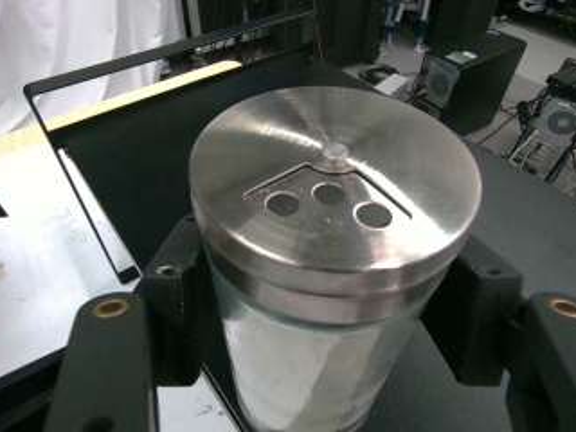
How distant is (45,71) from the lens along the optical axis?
1492 millimetres

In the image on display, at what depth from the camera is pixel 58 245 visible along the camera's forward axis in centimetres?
36.6

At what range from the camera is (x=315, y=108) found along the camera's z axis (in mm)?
65

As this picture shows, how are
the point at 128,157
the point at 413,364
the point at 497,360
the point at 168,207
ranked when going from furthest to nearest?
the point at 128,157, the point at 168,207, the point at 413,364, the point at 497,360

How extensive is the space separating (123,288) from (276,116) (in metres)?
0.318

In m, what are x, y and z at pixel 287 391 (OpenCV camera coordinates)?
(0.000, 0.033, 0.073)

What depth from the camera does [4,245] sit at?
0.364 m

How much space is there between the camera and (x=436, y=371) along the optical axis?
0.470ft

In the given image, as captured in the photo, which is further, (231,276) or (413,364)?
(413,364)

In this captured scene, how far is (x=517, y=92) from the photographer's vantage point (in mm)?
2007

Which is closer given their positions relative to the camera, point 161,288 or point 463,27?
point 161,288

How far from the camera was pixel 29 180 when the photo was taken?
429mm

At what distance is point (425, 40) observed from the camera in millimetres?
2262

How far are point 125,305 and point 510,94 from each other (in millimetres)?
2316

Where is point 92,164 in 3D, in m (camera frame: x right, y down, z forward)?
(-0.113, -0.030, 0.222)

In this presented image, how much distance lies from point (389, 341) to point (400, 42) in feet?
8.579

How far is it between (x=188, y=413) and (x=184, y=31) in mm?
1862
